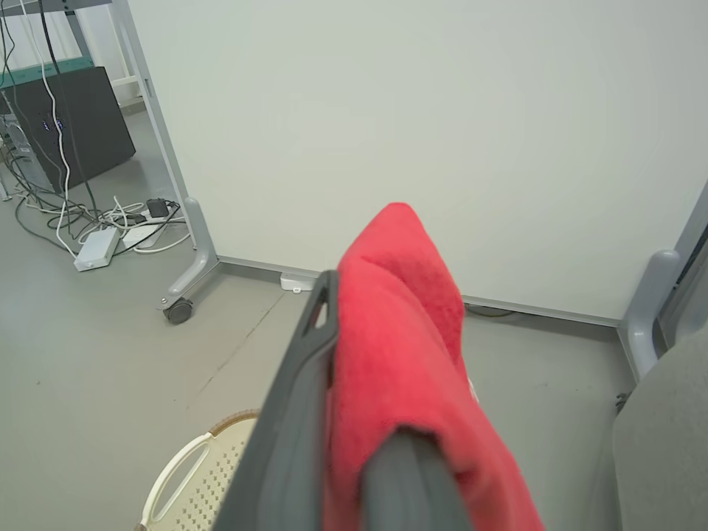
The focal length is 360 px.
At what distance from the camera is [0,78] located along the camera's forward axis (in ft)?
3.853

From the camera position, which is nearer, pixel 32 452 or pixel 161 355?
pixel 32 452

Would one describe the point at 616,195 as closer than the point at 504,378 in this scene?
Yes

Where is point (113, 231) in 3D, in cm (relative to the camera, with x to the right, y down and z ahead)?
(-81.1, -11.3, 117.6)

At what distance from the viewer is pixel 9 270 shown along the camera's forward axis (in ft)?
3.576

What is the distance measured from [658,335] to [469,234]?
0.394 m

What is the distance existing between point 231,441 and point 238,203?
513 mm

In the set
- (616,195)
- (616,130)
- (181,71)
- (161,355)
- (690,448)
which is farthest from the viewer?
(161,355)

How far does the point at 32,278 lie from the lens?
104.0cm

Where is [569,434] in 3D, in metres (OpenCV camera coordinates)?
(0.352, 0.277, 0.586)

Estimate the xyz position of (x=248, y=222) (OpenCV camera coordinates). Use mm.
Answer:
(-247, -101, 834)

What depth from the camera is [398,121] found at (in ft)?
1.955

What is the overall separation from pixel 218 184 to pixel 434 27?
53.4 centimetres

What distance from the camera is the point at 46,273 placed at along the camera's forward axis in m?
1.054

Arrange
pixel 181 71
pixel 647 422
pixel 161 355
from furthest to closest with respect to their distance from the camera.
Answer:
pixel 161 355, pixel 181 71, pixel 647 422

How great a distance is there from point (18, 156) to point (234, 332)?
1451 mm

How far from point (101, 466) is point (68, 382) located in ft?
0.807

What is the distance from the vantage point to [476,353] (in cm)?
73.2

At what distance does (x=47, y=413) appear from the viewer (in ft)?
2.185

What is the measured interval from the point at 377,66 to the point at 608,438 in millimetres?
703

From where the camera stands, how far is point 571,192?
0.574 metres

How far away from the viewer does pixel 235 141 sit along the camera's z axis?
28.28 inches

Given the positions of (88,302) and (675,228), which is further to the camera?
(88,302)
